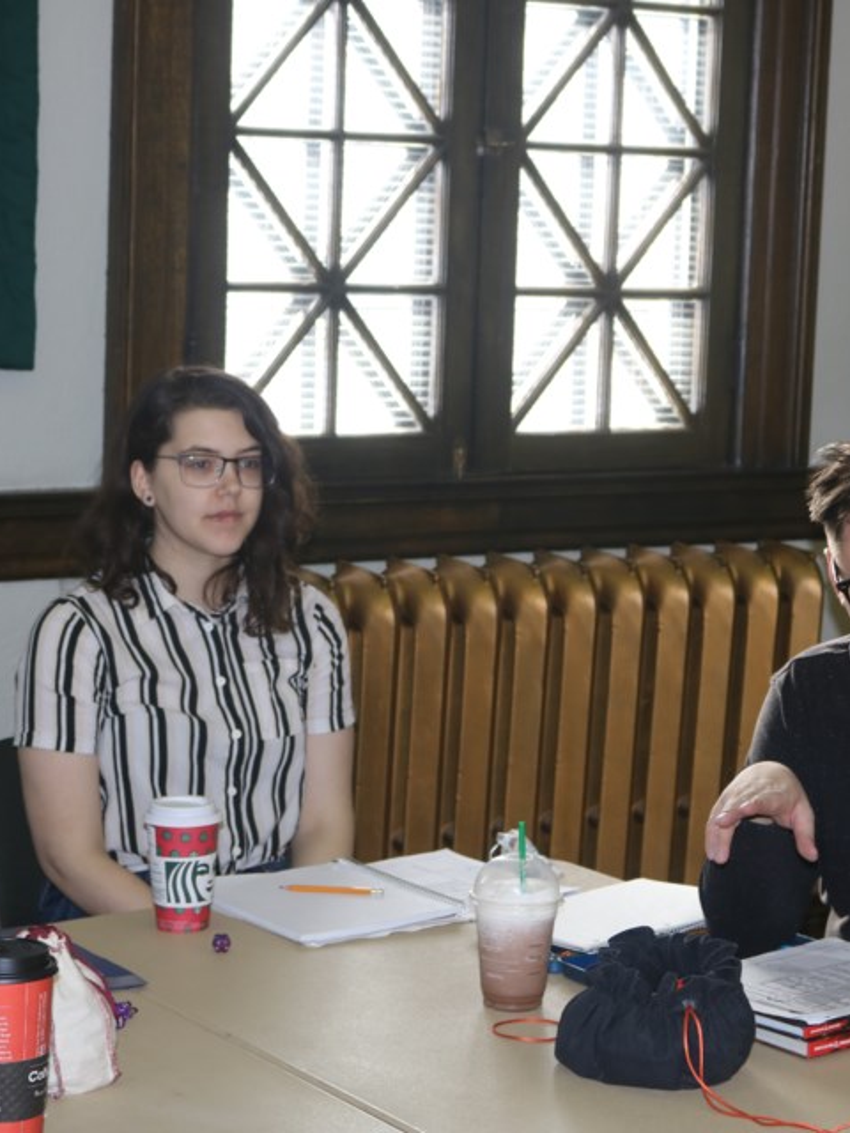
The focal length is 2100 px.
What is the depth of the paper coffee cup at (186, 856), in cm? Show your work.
Edge pixels: (182, 796), (186, 932)
Actual size ≈ 15.1 cm
Size in the image = √((186 − 182)² + (932 − 796)²) = 136 px
Distance from the camera = focal length × actual size ÷ size in the image = 2100 × 15.1 ÷ 136 = 233.2 cm
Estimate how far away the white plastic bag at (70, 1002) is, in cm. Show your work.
Edge pixels: (51, 926), (77, 1096)
Actual size ≈ 15.3 cm
Size in the image = √((77 − 51)² + (1096 − 926)²) = 172 px
Distance from the camera = focal length × actual size ÷ size in the image = 2100 × 15.3 ÷ 172 = 186.8 cm
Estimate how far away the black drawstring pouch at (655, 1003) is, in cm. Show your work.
Edge pixels: (557, 1021), (754, 1020)
Actual size ≈ 18.2 cm
Size in the image = √((754 − 557)² + (1021 − 1020)²) = 197 px
Distance from the camera = focal length × actual size ÷ size in the image = 2100 × 18.2 ÷ 197 = 194.0 cm
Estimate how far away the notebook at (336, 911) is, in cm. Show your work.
Edge pixels: (213, 905), (468, 918)
Actual size ≈ 29.7 cm
Size in the image = √((468 − 213)² + (918 − 905)²) = 255 px
Distance from the camera = focal length × actual size ÷ size in the image = 2100 × 29.7 ÷ 255 = 244.6 cm
